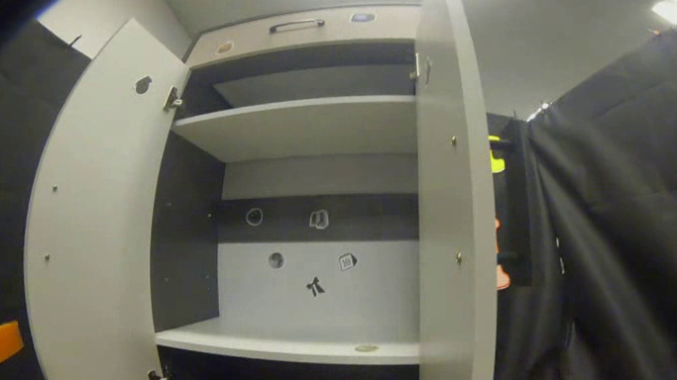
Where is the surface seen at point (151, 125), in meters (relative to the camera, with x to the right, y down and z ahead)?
(-0.362, -0.164, 0.520)

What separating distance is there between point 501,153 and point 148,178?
1385mm

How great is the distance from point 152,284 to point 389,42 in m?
0.68

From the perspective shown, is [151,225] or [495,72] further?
[495,72]

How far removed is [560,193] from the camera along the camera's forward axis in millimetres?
1057

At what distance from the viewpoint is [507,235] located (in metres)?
1.12

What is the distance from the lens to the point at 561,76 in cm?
145.0

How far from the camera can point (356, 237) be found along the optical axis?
74.7 cm

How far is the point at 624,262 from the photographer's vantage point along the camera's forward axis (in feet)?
2.06

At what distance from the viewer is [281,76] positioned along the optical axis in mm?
716

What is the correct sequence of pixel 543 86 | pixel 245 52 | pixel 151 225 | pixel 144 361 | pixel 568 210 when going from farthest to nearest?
pixel 543 86 → pixel 568 210 → pixel 245 52 → pixel 151 225 → pixel 144 361

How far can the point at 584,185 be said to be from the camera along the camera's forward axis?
0.92 meters

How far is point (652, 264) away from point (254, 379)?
113.7 centimetres

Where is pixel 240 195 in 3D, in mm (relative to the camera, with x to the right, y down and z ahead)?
(-263, 6, 827)

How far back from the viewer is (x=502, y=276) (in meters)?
1.02

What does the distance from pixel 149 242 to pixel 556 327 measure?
50.55 inches

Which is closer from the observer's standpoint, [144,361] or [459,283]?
[459,283]

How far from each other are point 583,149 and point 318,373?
125.2 cm

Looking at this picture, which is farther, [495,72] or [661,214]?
[495,72]

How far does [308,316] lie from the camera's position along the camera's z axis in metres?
0.71

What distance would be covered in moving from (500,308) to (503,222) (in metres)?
0.41

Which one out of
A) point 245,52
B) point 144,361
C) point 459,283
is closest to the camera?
point 459,283

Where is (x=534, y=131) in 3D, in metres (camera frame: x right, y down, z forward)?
(0.939, -0.393, 1.353)
